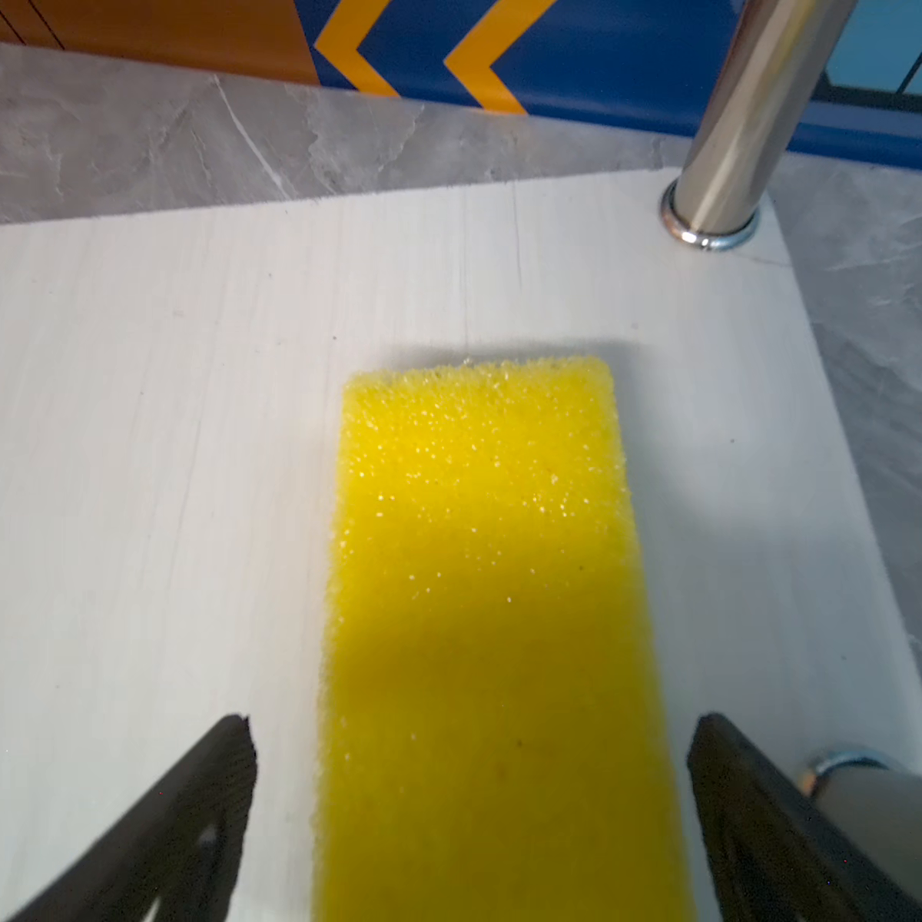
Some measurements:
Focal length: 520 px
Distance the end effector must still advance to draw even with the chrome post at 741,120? 0.094 m.
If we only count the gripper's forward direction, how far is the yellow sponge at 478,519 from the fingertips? 0.034 m.
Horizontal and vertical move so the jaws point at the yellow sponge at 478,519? Right by 0.001 m, then up by 0.022 m.
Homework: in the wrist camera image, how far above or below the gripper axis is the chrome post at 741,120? Up by 0.098 m.
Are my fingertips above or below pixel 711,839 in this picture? Above.
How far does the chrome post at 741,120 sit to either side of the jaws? Right by 0.070 m.
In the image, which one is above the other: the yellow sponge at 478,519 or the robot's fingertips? The yellow sponge at 478,519.
